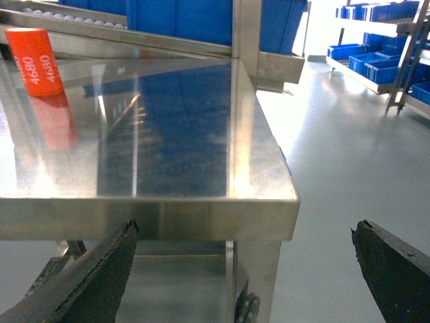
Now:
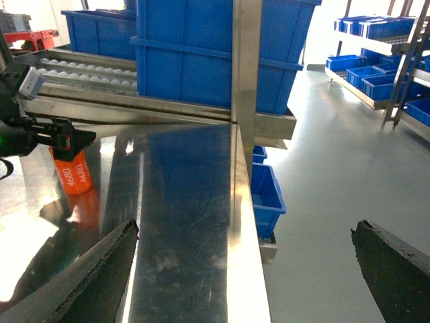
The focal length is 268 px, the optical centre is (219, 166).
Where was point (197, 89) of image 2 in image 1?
[193, 25]
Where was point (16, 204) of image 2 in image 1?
out of view
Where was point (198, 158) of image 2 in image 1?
[193, 77]
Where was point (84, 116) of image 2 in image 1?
[66, 49]
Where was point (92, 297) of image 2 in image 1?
on the gripper
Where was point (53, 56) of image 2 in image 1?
[37, 8]
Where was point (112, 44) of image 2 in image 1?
out of view
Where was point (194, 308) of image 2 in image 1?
[181, 173]
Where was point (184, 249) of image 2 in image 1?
[171, 131]
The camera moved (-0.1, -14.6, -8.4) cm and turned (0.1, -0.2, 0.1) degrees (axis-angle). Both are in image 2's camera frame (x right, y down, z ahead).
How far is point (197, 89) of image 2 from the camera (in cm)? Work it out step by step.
Same point in image 1: (193, 25)
Lens distortion: small
Corrected for the turn = (193, 25) rotated by (-0.1, 0.2, -0.1) degrees = (194, 26)
Shift in y = 26 - 89 = -63 px
Pixels from centre = 26 - 166 = -140 px
Depth = (focal length · move down - pixels from centre · move ahead) / shift = (268 · (-14.6) - (-140) · (-8.4)) / (-63) = (-3912.8 - 1176) / (-63) = -5088.8 / (-63) = 80.8 cm
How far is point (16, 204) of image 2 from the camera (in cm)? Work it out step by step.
Same point in image 1: out of view, so can't triangulate
Estimated depth ≈ 43.3 cm
